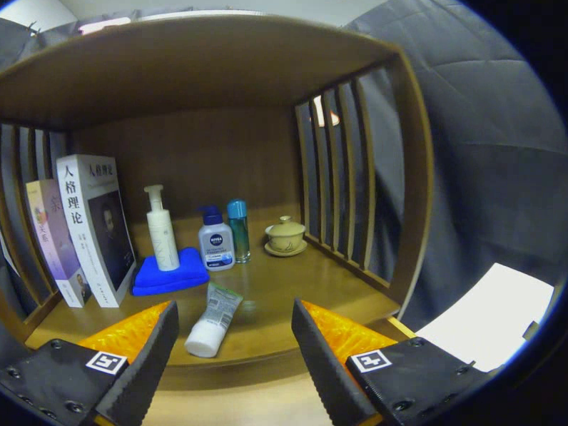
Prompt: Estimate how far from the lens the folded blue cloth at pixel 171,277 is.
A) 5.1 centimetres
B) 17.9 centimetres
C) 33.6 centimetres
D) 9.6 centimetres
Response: C

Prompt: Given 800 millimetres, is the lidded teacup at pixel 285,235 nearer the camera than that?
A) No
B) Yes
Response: B

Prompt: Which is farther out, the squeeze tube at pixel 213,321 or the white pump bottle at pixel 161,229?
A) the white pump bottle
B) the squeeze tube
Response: A

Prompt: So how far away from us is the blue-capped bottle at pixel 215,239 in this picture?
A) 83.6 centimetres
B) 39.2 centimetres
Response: B

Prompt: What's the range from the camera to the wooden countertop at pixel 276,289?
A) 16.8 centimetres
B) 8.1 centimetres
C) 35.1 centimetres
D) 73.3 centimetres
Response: C

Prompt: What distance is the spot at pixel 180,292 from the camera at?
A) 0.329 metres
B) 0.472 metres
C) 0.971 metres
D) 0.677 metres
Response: A

